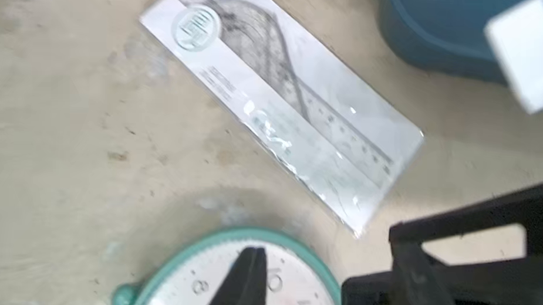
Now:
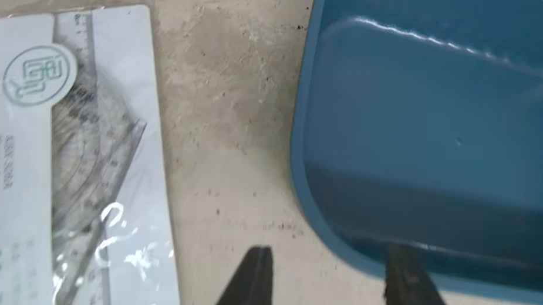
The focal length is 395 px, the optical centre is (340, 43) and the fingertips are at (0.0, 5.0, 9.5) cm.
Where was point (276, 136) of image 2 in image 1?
[366, 1]
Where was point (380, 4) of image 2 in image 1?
out of view
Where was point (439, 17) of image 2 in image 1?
out of view
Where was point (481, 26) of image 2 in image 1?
out of view
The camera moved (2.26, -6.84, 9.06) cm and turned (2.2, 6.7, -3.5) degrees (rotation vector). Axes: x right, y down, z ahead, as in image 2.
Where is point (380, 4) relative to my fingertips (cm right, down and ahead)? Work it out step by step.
In image 1: out of view, so can't triangulate
Depth by eye ~ 26.8 cm
Right of the camera = (x - centre x) * depth / focal length = (380 - 340) * 26.8 / 395 = 2.7 cm
Down from the camera = (y - centre y) * depth / focal length = (4 - 43) * 26.8 / 395 = -2.6 cm
From the fingertips = (right, down, depth) - fingertips = (2.7, -2.6, 26.8) - (0.0, 5.0, 9.5) = (2.7, -7.6, 17.3) cm
Would the fingertips close on that exact spot? no
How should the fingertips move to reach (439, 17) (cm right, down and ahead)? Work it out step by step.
In image 1: out of view, so can't triangulate
Depth by eye ~ 27.6 cm
Right of the camera = (x - centre x) * depth / focal length = (439 - 340) * 27.6 / 395 = 6.9 cm
Down from the camera = (y - centre y) * depth / focal length = (17 - 43) * 27.6 / 395 = -1.8 cm
From the fingertips = (right, down, depth) - fingertips = (6.9, -1.8, 27.6) - (0.0, 5.0, 9.5) = (6.9, -6.8, 18.1) cm
Would the fingertips close on that exact spot? no
